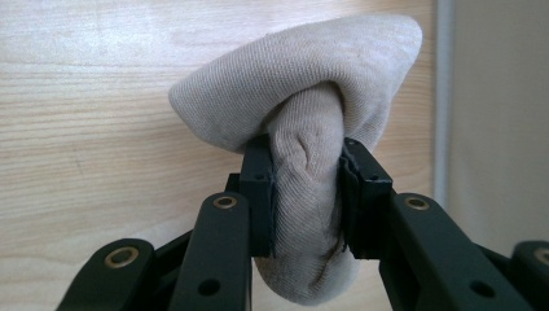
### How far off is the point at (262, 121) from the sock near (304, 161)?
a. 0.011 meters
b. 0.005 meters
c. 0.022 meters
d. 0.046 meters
c. 0.022 meters

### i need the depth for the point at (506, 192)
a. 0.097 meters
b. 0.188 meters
b. 0.188 meters

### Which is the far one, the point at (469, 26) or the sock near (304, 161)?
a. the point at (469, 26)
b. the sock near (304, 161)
a. the point at (469, 26)

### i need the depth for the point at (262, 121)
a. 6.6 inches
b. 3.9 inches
b. 3.9 inches

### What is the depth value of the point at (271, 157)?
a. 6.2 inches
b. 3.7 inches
b. 3.7 inches

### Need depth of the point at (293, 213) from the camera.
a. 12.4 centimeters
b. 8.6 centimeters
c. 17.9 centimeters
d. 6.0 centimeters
b. 8.6 centimeters

